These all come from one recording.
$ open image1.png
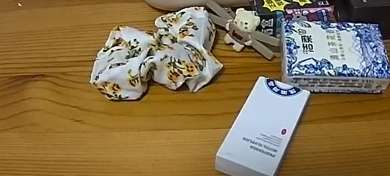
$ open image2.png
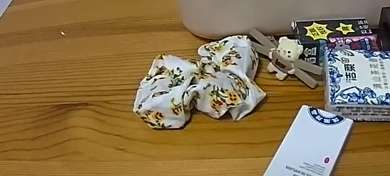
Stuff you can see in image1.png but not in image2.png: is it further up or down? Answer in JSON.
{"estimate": "down"}
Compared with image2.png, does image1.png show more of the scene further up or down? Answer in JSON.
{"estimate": "down"}
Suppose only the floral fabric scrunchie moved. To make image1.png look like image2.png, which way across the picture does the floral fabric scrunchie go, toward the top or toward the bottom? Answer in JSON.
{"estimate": "toward the bottom"}
